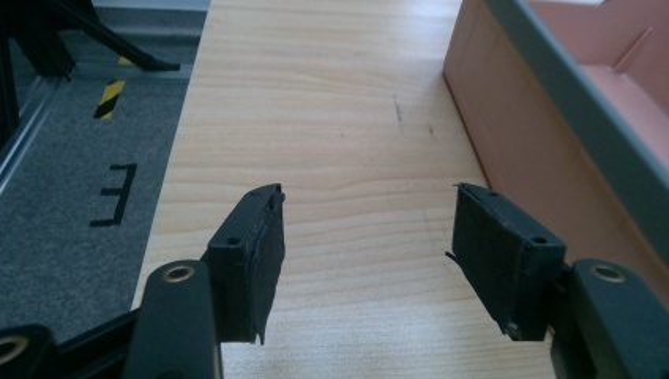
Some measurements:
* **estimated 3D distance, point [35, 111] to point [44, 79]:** 16 cm.
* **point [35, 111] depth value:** 105 cm.
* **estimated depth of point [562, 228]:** 15 cm.
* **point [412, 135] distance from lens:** 24 cm.
